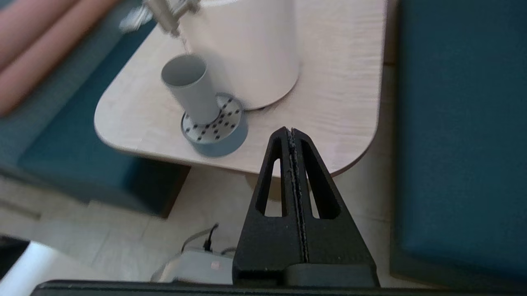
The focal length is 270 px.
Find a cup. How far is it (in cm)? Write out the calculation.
Location: (185, 76)
Endpoints: (175, 57), (214, 119)
Size in pixels = √((214 - 175)² + (119 - 57)²) = 73 px
Physical size ≈ 12.1 cm
Depth = focal length × physical size / size in pixels = 270 × 12.1 / 73 = 44.8 cm
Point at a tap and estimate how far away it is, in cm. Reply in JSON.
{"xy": [167, 15], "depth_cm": 35.8}
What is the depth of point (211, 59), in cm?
45.0
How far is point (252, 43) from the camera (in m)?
0.415
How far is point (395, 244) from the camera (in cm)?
71.5
